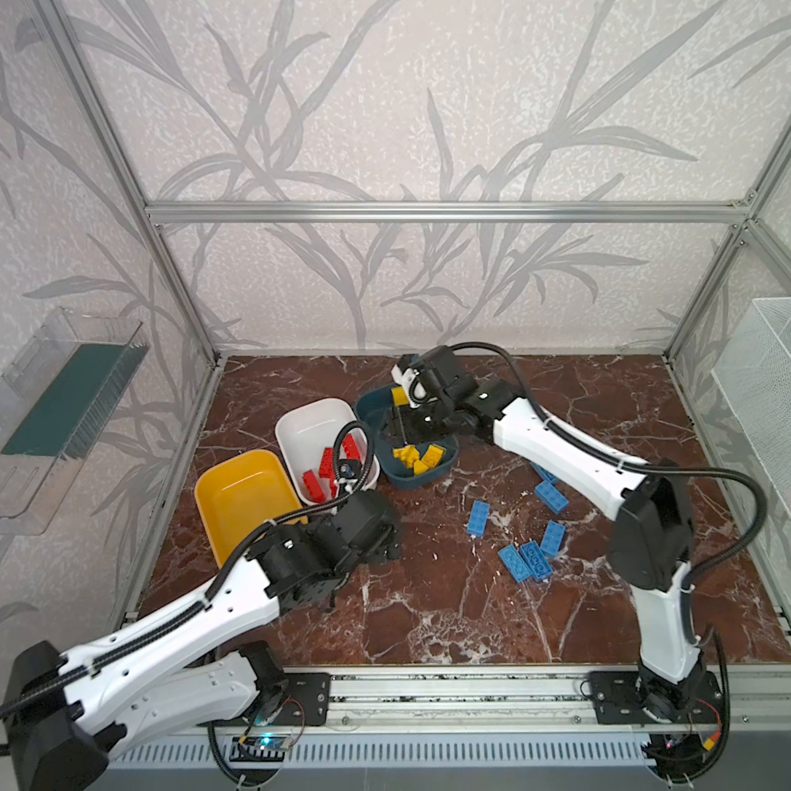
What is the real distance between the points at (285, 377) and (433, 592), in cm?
62.7
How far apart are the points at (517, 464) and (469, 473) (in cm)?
10.5
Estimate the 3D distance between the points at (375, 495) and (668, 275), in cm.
89.4
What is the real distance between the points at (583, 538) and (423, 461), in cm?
34.2
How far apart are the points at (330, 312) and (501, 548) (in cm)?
66.9
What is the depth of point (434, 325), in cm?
121.7
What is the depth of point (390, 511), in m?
0.590
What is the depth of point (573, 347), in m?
1.278
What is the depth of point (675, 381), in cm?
123.3
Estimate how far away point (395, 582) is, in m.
0.872
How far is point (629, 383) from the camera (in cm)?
117.6
